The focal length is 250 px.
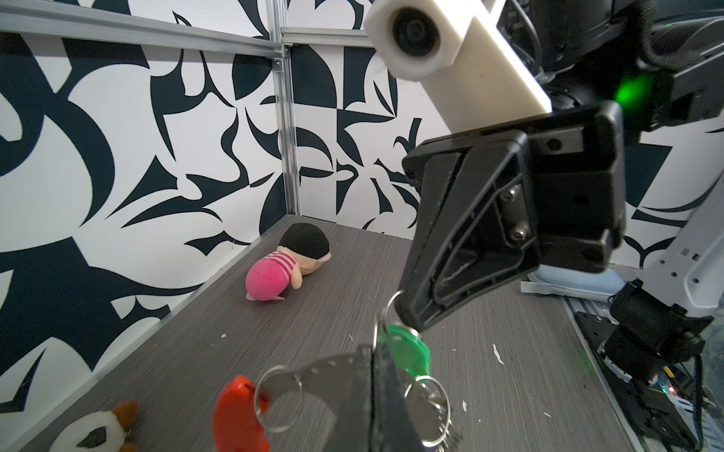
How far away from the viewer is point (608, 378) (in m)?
0.40

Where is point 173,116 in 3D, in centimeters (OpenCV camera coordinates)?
(-34.6, -16.3, 44.1)

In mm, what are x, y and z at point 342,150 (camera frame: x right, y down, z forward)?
(-83, -178, 729)

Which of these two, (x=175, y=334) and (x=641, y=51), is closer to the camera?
(x=641, y=51)

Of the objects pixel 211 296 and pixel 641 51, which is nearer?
pixel 641 51

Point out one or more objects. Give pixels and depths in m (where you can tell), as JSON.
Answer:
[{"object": "green tag", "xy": [407, 347]}, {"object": "orange-red strip", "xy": [240, 415]}, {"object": "pink striped doll", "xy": [287, 266], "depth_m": 0.491}, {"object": "keyring", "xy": [312, 371]}]

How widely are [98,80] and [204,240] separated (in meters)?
0.30

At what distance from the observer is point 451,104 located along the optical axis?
13.0cm

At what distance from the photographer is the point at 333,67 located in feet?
2.12

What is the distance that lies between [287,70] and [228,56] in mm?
171

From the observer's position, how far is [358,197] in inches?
30.61

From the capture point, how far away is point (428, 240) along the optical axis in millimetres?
106

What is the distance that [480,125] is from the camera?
0.13 m

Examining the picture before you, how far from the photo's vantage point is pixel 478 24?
3.70 inches

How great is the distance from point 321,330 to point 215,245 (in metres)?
0.32

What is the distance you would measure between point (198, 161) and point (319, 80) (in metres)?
0.35

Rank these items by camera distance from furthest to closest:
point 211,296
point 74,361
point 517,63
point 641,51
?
point 211,296, point 74,361, point 641,51, point 517,63

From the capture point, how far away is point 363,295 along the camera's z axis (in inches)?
20.44
